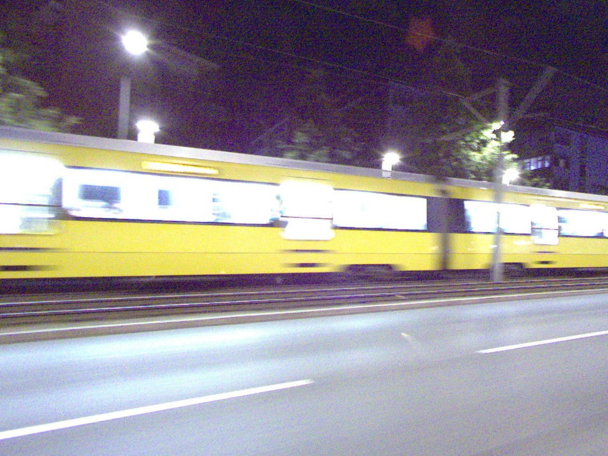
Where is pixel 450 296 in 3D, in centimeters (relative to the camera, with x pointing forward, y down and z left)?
(966, 149, -332)

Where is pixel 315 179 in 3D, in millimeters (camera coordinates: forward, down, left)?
(13313, -1420, -377)

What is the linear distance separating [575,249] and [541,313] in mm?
12819

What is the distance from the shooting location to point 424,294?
11156 millimetres

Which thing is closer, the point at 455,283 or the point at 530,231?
the point at 455,283

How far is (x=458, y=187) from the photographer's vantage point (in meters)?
16.0

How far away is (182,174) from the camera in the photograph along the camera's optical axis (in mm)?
11611

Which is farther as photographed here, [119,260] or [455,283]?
[455,283]

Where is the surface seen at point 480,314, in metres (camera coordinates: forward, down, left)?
(8.13, 1.58, -3.37)

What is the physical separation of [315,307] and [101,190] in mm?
6303

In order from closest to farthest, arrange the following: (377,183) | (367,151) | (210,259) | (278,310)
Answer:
(278,310)
(210,259)
(377,183)
(367,151)

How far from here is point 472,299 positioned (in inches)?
385

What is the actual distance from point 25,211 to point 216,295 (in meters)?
4.58

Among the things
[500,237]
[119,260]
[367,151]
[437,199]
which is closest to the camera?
[119,260]

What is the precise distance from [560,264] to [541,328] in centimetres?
1463

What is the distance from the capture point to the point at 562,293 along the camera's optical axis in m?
11.3

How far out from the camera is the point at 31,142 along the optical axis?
10.1 metres

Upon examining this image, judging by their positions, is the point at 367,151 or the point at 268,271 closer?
the point at 268,271

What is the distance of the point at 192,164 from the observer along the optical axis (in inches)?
460

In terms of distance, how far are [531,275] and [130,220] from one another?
53.3ft

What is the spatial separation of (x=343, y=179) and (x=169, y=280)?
242 inches

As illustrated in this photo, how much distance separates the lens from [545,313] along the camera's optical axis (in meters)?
8.40

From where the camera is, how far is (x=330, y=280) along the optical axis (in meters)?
15.7
